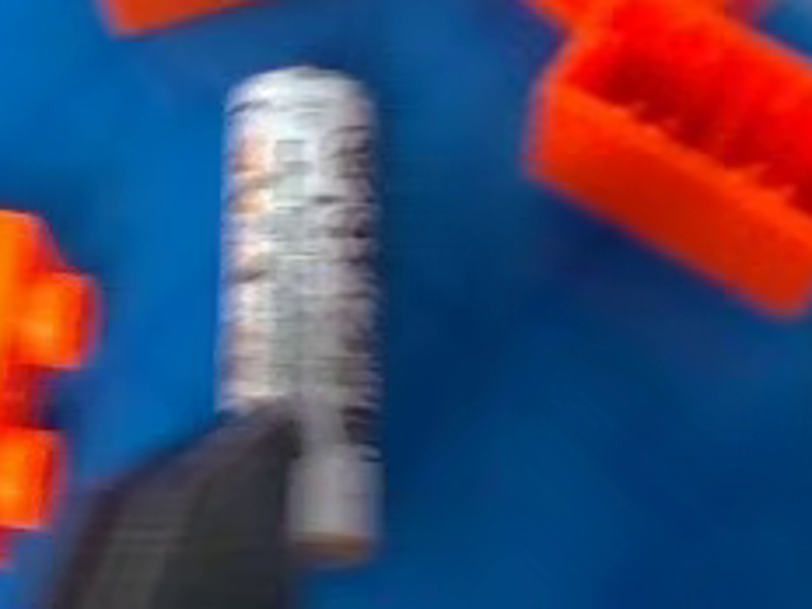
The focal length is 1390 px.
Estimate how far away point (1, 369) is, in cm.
12.5
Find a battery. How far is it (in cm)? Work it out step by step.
Location: (299, 285)
Edges: (222, 313), (376, 313)
Span in pixels = 376 - 222 = 154 px
Real span ≈ 1.4 cm
Depth = focal length * real span / span in pixels = 1390 * 1.4 / 154 = 12.6 cm
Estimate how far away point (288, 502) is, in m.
0.094
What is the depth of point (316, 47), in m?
0.150
